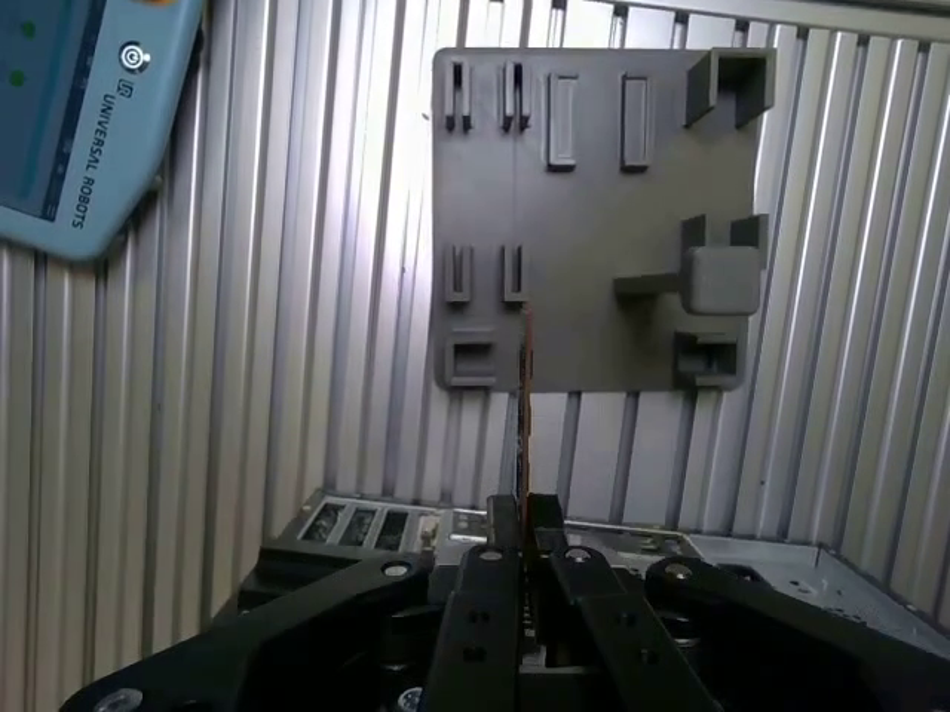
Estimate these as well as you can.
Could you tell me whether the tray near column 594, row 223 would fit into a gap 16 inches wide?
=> Yes.
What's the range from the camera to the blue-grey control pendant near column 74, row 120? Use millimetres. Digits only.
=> 332
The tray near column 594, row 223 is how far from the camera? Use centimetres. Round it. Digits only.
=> 37
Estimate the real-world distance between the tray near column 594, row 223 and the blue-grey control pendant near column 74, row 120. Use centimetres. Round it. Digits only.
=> 31
